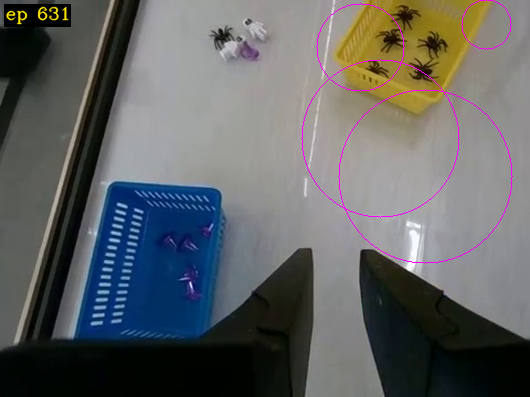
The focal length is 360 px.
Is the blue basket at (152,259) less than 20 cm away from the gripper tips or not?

no

